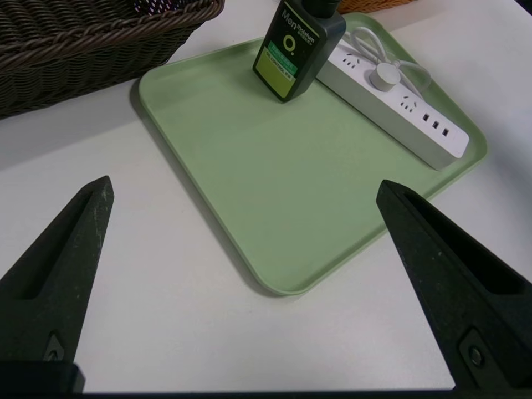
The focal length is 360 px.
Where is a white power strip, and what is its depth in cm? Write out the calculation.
Pixel: (409, 119)
Opposite edges: (380, 126), (408, 89)
Span in the image = sqrt((408 - 380)**2 + (126 - 89)**2) = 46 px
Actual span ~ 5.5 cm
Distance = focal length * actual span / span in the image = 360 * 5.5 / 46 = 43.0 cm
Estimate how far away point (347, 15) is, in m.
0.501
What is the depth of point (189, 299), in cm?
29.4
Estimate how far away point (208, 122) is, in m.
0.374
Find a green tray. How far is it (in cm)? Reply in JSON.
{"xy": [288, 162], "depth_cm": 37.6}
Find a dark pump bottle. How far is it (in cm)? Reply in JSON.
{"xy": [308, 25], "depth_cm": 32.8}
